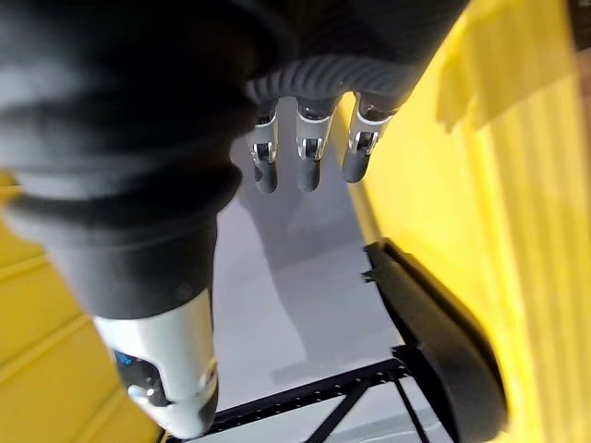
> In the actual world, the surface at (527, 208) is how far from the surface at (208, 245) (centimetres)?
About 18.7 centimeters.
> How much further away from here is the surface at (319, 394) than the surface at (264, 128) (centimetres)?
About 59.4 centimeters.
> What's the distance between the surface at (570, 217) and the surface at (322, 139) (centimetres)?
About 15.6 centimeters.
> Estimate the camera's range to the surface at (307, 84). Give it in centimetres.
About 8.1 centimeters.
